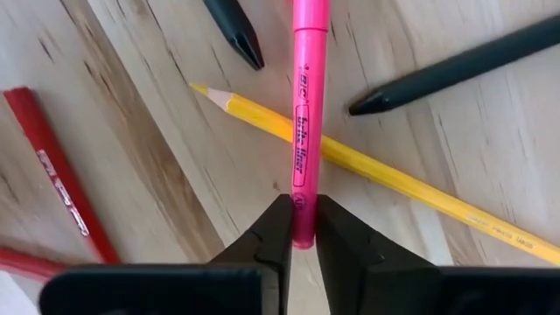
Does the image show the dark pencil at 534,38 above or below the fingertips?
above
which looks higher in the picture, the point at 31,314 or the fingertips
the fingertips
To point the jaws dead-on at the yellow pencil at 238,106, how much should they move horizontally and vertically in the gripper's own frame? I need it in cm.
left 2.6 cm / up 3.9 cm
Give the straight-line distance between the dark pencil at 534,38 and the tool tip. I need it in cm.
9.9 cm
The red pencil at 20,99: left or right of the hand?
left
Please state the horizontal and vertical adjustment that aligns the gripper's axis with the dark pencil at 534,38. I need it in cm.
right 7.7 cm / up 6.2 cm
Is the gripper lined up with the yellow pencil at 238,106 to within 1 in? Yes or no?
no
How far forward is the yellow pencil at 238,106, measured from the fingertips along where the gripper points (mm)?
7 mm
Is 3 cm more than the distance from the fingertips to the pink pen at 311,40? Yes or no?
no
